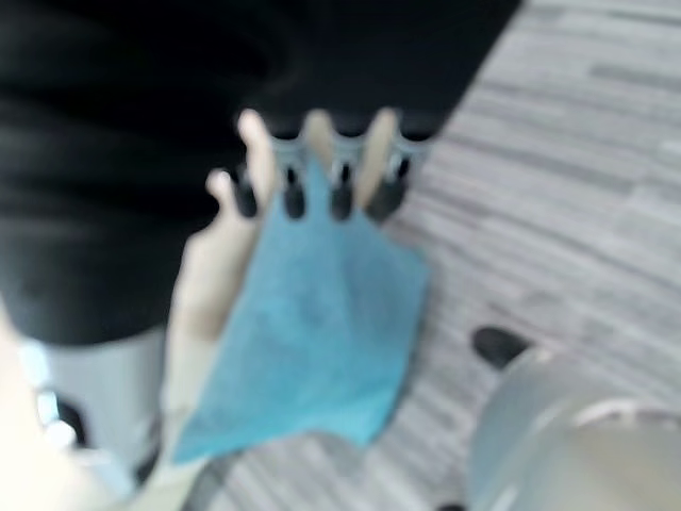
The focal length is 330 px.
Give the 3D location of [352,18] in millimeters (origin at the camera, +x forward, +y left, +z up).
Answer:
(60, -5, 45)

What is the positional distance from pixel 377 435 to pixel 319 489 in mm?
173

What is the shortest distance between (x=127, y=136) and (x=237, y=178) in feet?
0.260

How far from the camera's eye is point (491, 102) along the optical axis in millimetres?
708

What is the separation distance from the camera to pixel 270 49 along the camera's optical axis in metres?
0.062

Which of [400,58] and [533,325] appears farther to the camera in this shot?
[533,325]

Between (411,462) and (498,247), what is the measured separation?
424mm

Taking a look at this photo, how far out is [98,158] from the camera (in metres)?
0.064

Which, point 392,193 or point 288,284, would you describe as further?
point 288,284

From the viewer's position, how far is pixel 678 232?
1.659ft

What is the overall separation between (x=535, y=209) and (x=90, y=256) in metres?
0.703

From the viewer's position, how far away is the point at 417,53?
6.8cm

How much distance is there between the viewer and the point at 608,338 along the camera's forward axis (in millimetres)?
518

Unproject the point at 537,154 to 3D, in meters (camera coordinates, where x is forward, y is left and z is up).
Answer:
(0.638, -0.403, 0.221)

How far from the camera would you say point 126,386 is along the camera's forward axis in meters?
0.128

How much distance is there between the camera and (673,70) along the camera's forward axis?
56.7 cm

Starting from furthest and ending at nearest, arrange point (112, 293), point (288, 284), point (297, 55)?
1. point (288, 284)
2. point (112, 293)
3. point (297, 55)

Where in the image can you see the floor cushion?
[315,330]
